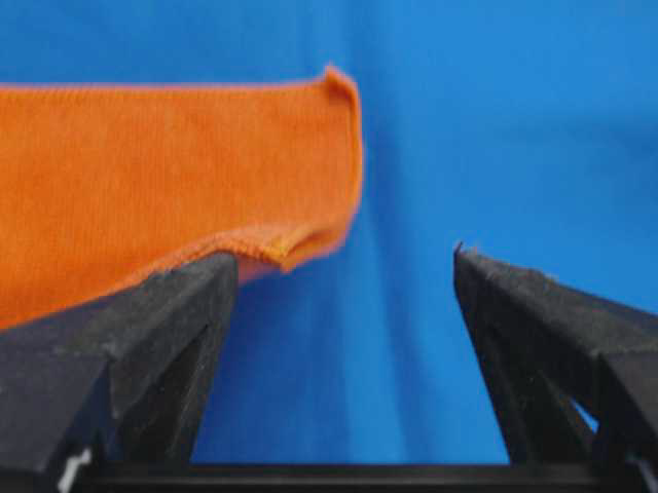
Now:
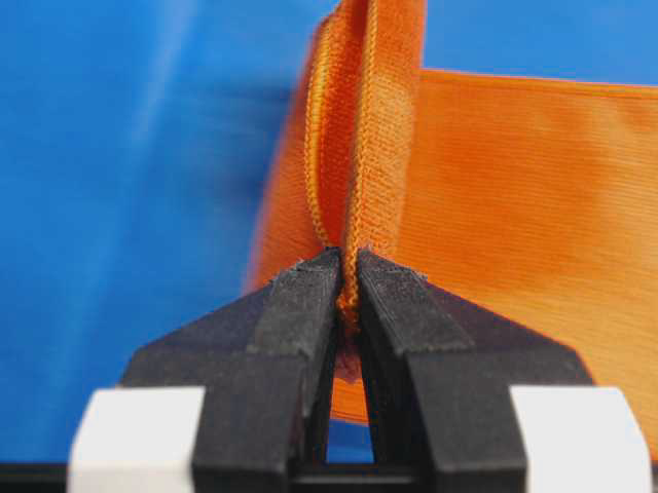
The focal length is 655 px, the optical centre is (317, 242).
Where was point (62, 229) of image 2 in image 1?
out of view
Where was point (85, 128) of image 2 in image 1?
out of view
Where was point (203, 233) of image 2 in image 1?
out of view
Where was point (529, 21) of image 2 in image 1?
[91, 21]
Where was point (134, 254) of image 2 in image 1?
out of view
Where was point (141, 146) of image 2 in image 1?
out of view
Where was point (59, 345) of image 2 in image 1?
out of view
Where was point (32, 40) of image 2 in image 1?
out of view
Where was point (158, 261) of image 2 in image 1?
out of view
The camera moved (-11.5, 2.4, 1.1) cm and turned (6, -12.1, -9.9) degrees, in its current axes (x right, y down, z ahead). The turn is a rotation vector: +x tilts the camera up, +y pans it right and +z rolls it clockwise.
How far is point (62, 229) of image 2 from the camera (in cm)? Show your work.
Same point in image 1: out of view, so can't triangulate
Depth ≈ 27.2 cm
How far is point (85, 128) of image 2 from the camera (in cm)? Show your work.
Same point in image 1: out of view, so can't triangulate
Depth ≈ 29.0 cm
